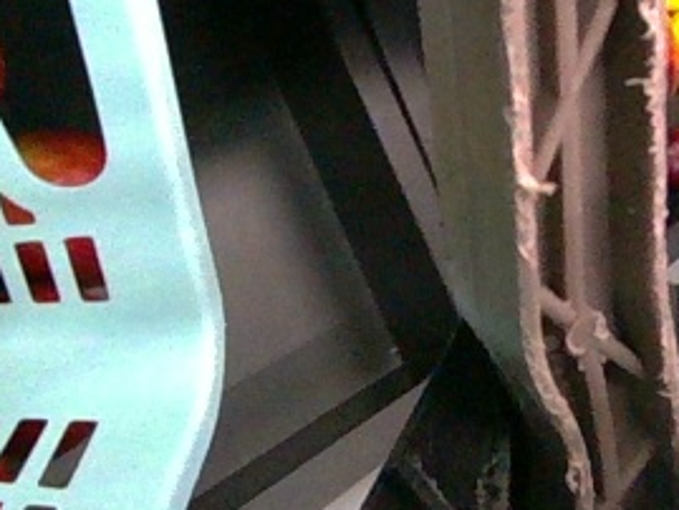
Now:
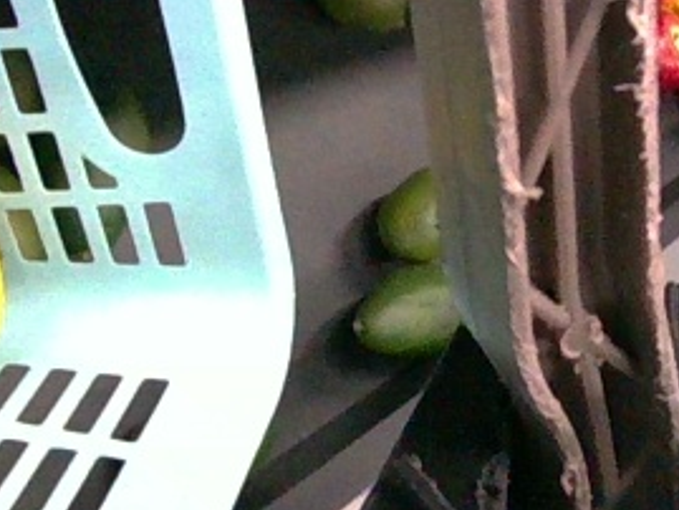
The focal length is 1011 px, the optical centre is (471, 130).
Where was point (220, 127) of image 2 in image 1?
moved
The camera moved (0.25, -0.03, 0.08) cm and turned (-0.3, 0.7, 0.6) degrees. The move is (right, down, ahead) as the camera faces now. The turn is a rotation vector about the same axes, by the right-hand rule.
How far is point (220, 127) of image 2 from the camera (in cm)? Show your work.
Same point in image 1: it moved, so can't triangulate
Estimated depth ≈ 26.3 cm
